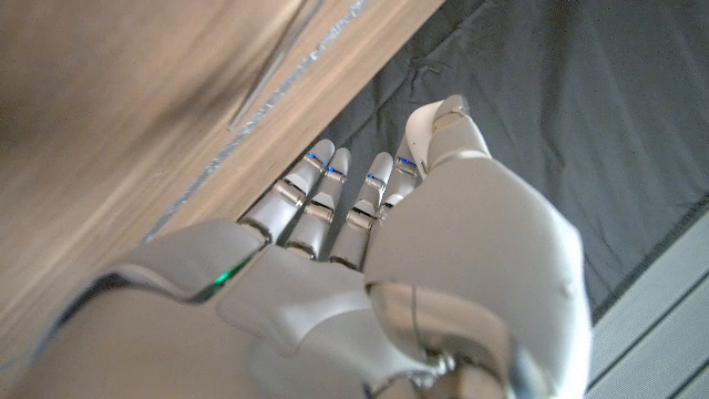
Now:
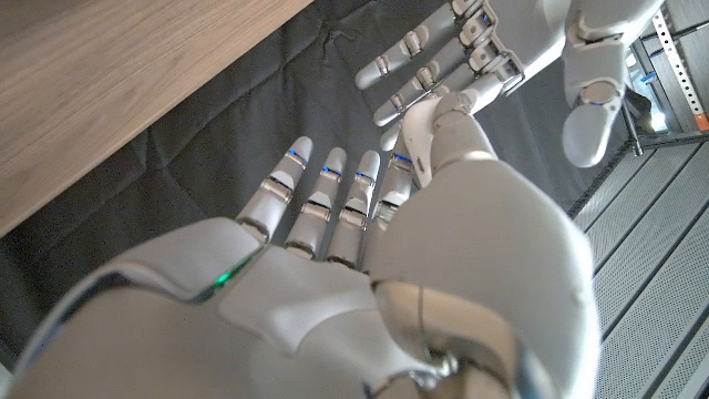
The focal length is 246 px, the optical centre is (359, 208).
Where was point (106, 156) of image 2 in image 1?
[248, 207]
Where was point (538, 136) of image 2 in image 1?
[645, 137]
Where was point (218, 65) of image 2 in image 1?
[327, 122]
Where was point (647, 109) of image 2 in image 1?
out of view
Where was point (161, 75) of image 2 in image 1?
[293, 146]
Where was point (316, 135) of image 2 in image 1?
hidden
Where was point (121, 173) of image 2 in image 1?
hidden
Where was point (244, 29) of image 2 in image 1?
[350, 90]
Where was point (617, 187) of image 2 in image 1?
out of view
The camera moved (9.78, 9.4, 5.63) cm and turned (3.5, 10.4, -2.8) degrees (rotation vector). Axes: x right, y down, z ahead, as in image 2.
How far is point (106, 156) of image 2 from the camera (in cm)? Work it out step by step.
Same point in image 1: (248, 207)
Lens distortion: small
Without the rotation = (248, 207) rotated by (-3.5, -10.4, 2.8) degrees = (188, 216)
Shift in x = 188 − 106 = 82 px
Pixels from centre = 188 − 359 = -171 px
Depth = (focal length × move right − pixels from centre × move ahead) / shift = (246 × 9.78 − (-171) × 5.63) / 82 = (2405.88 − (-962.73)) / 82 = 3368.61 / 82 = 41.1 cm
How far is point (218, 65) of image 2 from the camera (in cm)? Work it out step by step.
Same point in image 1: (327, 122)
Lens distortion: small, but non-square pixels can throw off triangulation
Estimated depth ≈ 42.6 cm
